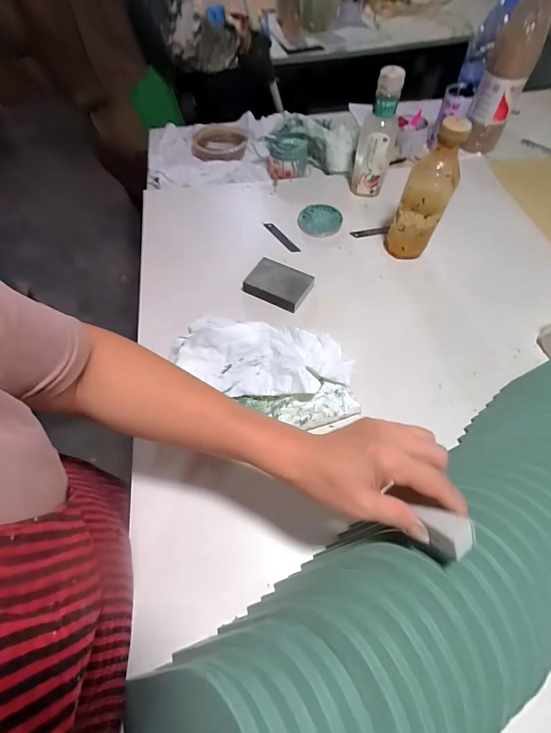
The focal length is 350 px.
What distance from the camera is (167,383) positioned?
0.296 meters

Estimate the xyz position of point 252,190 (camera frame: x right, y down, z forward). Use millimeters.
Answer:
(-48, -366, 723)

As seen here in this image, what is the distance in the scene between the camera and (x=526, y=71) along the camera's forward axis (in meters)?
0.681

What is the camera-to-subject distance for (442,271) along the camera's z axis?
1.946ft

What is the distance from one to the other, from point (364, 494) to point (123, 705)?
0.944ft

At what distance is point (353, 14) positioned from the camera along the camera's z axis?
1.273 metres

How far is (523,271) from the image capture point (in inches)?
23.22

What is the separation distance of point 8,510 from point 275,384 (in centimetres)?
31.7

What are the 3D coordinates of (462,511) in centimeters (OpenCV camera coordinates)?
(14.0, 10.9, 26.4)

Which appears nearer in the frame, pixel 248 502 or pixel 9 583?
pixel 9 583

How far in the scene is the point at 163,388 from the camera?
0.964 ft

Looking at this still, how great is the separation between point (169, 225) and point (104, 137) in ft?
1.706

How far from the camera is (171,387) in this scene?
296 mm

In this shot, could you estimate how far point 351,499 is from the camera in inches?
10.35

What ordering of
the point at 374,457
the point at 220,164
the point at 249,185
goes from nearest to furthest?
the point at 374,457 → the point at 249,185 → the point at 220,164

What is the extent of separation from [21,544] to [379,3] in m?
1.846

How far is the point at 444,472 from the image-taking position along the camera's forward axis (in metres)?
0.272

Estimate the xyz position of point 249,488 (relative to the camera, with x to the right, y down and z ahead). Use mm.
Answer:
(-32, 150, 428)

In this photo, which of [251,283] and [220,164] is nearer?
[251,283]

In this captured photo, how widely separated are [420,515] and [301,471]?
9.9cm

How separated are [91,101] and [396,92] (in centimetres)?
92.1

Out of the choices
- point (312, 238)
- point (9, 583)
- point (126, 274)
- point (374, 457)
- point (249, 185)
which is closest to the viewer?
point (9, 583)

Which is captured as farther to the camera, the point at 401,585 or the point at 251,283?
the point at 251,283
